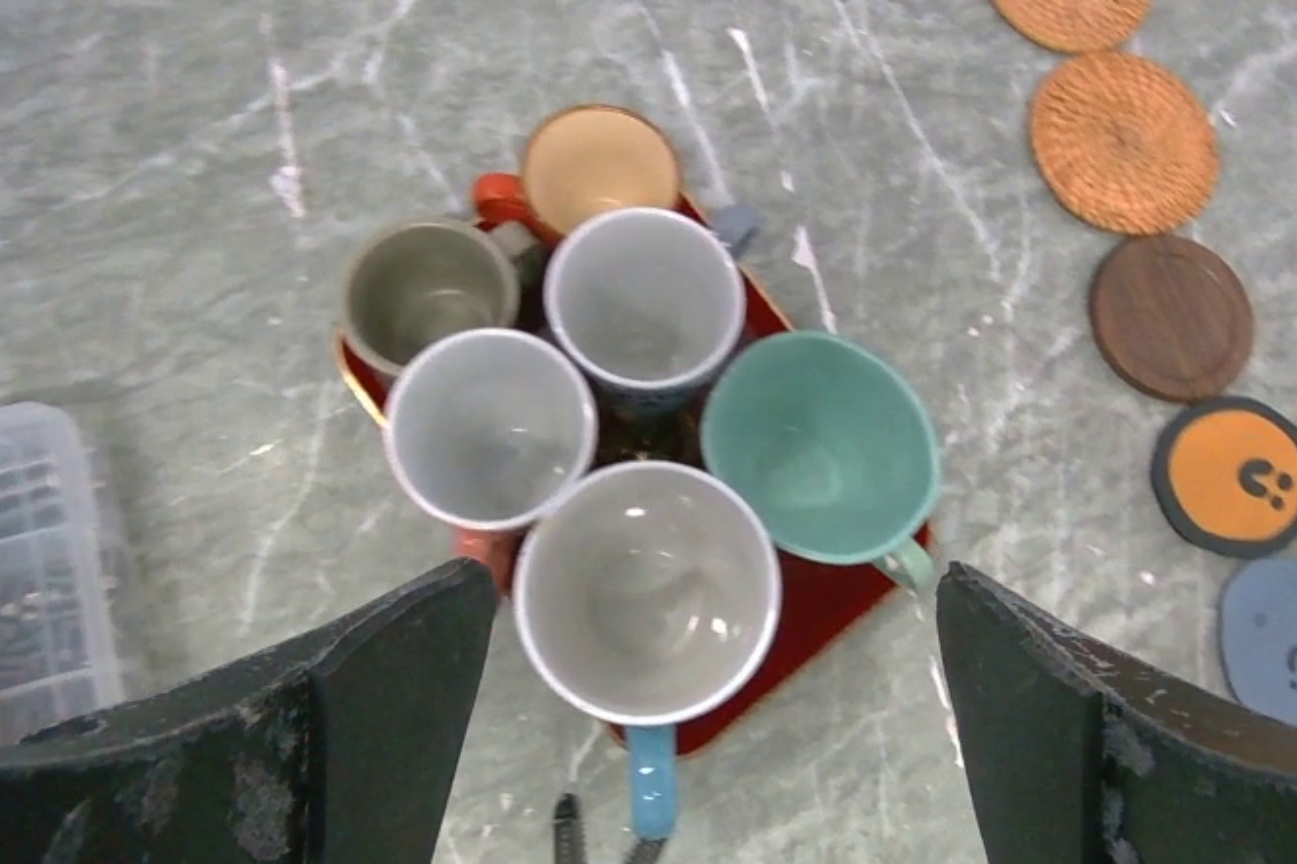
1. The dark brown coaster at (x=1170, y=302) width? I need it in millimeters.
I'd say 88 millimeters.
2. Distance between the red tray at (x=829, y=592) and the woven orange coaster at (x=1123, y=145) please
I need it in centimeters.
29 centimeters or so.
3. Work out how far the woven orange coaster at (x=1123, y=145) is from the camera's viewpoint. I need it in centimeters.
Estimated at 45 centimeters.
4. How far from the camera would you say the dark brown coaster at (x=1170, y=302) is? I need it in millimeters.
That's 430 millimeters.
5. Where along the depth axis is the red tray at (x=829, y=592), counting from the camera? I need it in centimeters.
38 centimeters, roughly.
